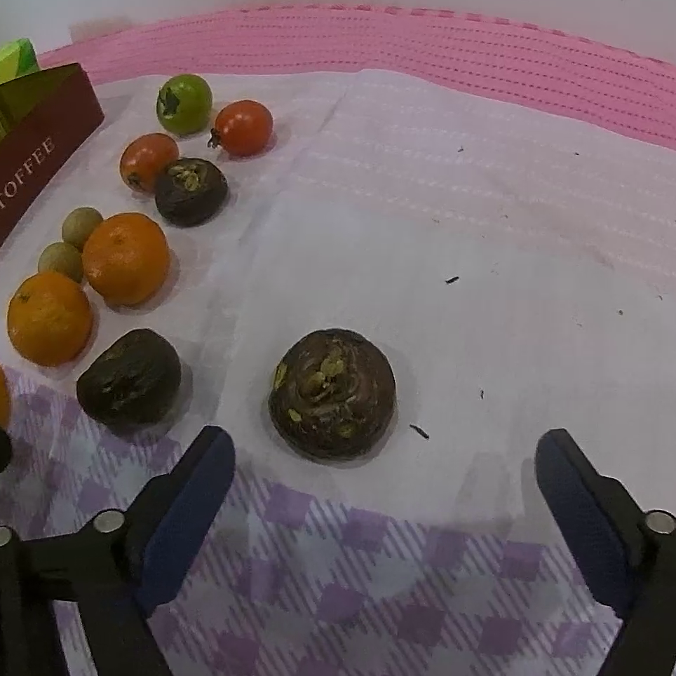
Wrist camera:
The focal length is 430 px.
Input: A caption banner slides in from one edge of the photo. From which edge, top or bottom, must it come to cover the red tomato located at <243, 125> before the dark round fruit located at <333, 384>?
a. bottom
b. top
Output: b
Input: A gripper sweeps horizontally across the image from the right edge to the left edge. Which does it pass first, the dark round fruit located at <333, 384> or the green fruit located at <185, 96>?
a. the dark round fruit
b. the green fruit
Output: a
Input: Which way would a fan aimed from the green fruit located at <185, 96> at the dark round fruit located at <333, 384> push the air, right or left as seen by the camera?
a. right
b. left
Output: a
Input: Suppose someone stood far beyond both objects, looking straight back toward the camera. Which would be farther from them, the dark round fruit located at <333, 384> or the red tomato located at <243, 125>?
a. the dark round fruit
b. the red tomato
Output: a
